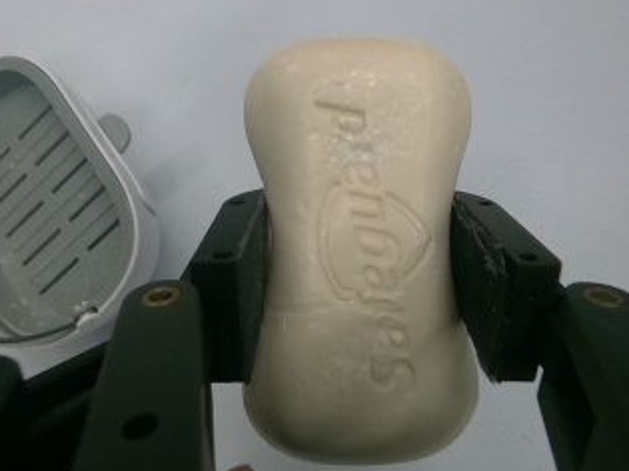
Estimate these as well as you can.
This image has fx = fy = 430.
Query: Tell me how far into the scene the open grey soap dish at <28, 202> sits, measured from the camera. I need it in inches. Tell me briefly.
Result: 7.8 inches from the camera.
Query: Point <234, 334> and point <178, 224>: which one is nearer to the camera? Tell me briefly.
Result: Closer: point <234, 334>
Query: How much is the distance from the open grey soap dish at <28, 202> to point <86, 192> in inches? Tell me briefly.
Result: That's roughly 1.2 inches.
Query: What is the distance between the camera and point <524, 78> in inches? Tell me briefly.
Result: Close to 9.3 inches.
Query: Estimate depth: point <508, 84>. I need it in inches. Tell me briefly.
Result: Roughly 9.3 inches.
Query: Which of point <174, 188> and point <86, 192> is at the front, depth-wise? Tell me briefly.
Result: Point <86, 192>, it seems.
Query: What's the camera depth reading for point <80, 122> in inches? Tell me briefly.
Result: It's about 7.1 inches away.
